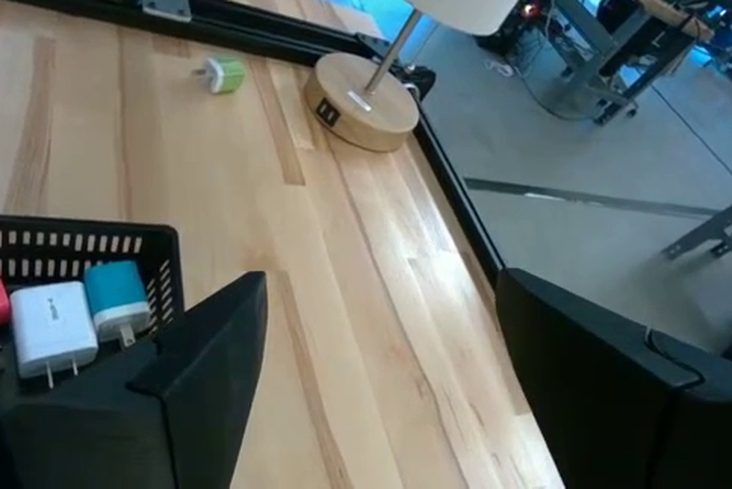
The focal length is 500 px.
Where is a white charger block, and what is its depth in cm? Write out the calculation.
Location: (56, 344)
Edge pixels: (47, 285), (60, 370)
Size in pixels = √((60 − 47)² + (370 − 285)²) = 86 px
Real size ≈ 4.9 cm
Distance from the camera = focal length × real size ÷ size in pixels = 500 × 4.9 ÷ 86 = 28.5 cm
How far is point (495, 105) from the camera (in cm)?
290.0
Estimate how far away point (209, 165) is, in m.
0.444
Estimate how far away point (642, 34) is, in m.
3.007
